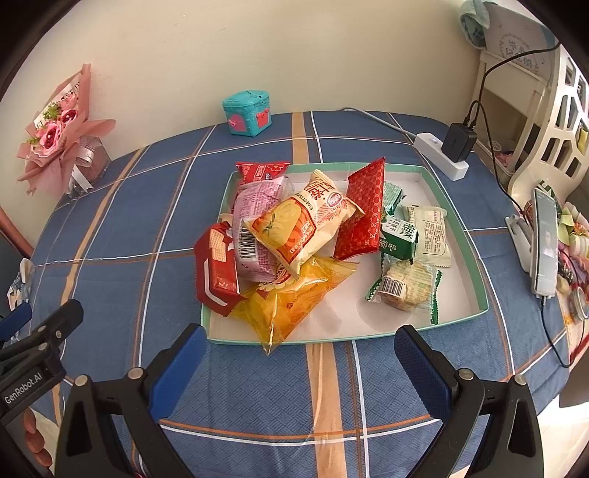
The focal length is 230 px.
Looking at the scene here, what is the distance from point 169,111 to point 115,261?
40.7cm

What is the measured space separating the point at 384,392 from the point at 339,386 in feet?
0.14

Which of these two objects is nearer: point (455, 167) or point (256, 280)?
point (256, 280)

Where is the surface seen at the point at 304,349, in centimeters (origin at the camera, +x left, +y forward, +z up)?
(-0.6, 20.2, -8.5)

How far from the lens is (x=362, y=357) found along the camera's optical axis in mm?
193

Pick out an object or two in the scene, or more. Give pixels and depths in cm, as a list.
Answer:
- tray (472,266): 20.8 cm

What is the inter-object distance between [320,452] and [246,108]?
515 mm

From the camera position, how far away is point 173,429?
15.6 centimetres

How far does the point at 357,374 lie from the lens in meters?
0.18

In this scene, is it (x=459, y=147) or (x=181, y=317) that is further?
(x=459, y=147)

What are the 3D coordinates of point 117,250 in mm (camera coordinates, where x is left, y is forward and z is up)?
(296, 283, 14)

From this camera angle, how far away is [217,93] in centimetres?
40.5

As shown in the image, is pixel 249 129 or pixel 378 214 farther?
pixel 249 129

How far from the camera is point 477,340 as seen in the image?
18.5 centimetres

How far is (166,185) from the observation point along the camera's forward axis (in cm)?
34.8

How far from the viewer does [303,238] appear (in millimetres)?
174

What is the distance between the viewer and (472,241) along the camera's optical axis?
252 millimetres

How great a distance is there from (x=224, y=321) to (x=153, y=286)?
0.391 feet
